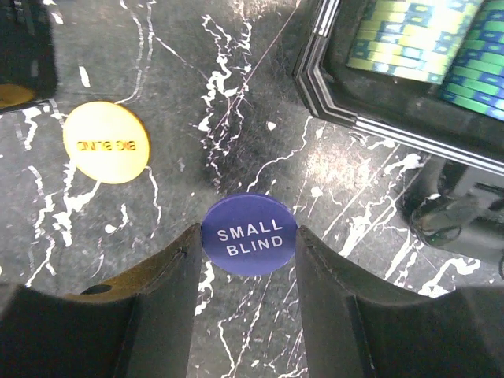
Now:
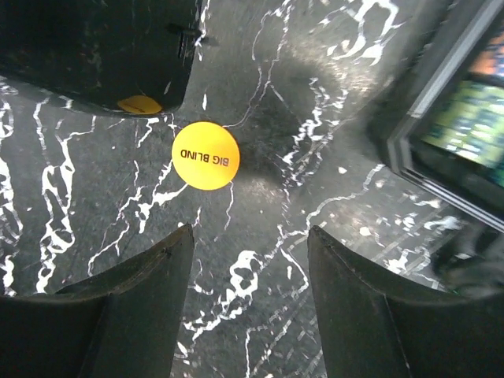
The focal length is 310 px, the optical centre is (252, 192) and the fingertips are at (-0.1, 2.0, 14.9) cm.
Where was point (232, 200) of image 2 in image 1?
[156, 189]
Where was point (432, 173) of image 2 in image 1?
[366, 107]
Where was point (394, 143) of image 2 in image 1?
[303, 78]
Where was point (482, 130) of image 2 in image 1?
[415, 33]
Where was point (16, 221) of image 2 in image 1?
out of view
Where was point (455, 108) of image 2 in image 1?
[376, 12]
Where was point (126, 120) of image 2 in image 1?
[2, 119]
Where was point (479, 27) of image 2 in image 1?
out of view
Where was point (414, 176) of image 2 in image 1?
[342, 115]
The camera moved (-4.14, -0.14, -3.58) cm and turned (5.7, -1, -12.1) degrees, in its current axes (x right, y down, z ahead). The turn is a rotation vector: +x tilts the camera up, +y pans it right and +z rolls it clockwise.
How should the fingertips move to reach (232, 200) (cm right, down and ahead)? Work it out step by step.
Same point in image 1: (156, 189)
Lens distortion: small
Corrected for the turn = (156, 189) rotated by (-5.7, 1, 12.1) degrees = (161, 200)
Shift in x = 161 - 232 = -71 px
Pixels from centre = 161 - 252 = -91 px
Depth = (focal length · move right - pixels from centre · move ahead) / shift = (310 · (-4.14) - (-91) · (-3.58)) / (-71) = (-1283.4 - 325.78) / (-71) = -1609.18 / (-71) = 22.7 cm
Right of the camera = (x - centre x) · depth / focal length = (232 - 252) · 22.7 / 310 = -1.5 cm
Down from the camera = (y - centre y) · depth / focal length = (200 - 192) · 22.7 / 310 = 0.6 cm
Offset = (right, down, depth) - fingertips = (-1.5, 0.6, 22.7) - (-0.1, 2.0, 14.9) = (-1.4, -1.4, 7.8) cm
Between the fingers? no
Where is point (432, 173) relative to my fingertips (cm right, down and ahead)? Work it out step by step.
Same point in image 1: (366, 107)
Lens distortion: small
Corrected for the turn = (366, 107) rotated by (-5.7, 1, 12.1) degrees = (382, 164)
Shift in x = 382 - 432 = -50 px
Pixels from centre = 382 - 252 = 130 px
Depth = (focal length · move right - pixels from centre · move ahead) / shift = (310 · (-4.14) - 130 · (-3.58)) / (-50) = (-1283.4 - (-465.4)) / (-50) = -818 / (-50) = 16.4 cm
Right of the camera = (x - centre x) · depth / focal length = (432 - 252) · 16.4 / 310 = 9.5 cm
Down from the camera = (y - centre y) · depth / focal length = (173 - 192) · 16.4 / 310 = -1.0 cm
Offset = (right, down, depth) - fingertips = (9.5, -1.0, 16.4) - (-0.1, 2.0, 14.9) = (9.6, -3.0, 1.5) cm
Between the fingers? no
